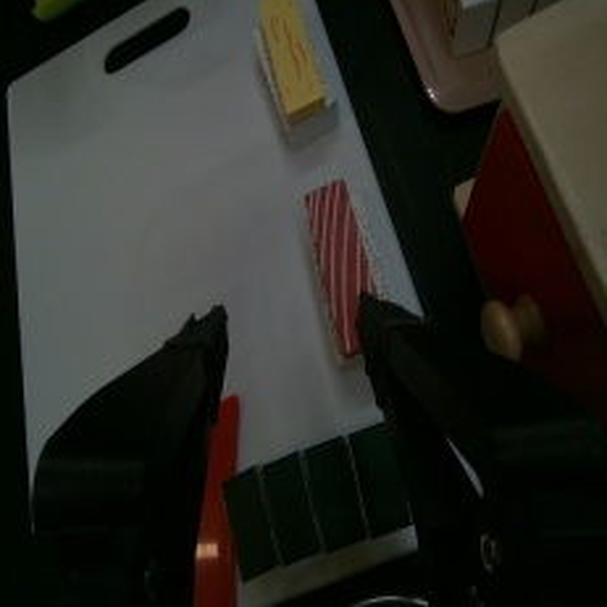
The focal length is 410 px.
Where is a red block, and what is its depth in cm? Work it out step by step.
Pixel: (342, 264)
Endpoints: (319, 274), (370, 262)
Apparent size = sqrt((370 - 319)^2 + (274 - 262)^2) = 52 px
Physical size ≈ 2.8 cm
Distance from the camera = focal length * physical size / apparent size = 410 * 2.8 / 52 = 22.1 cm
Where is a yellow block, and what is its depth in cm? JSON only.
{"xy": [292, 59], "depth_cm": 26.1}
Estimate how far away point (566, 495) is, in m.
0.071
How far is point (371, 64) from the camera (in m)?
0.286
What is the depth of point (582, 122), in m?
0.140
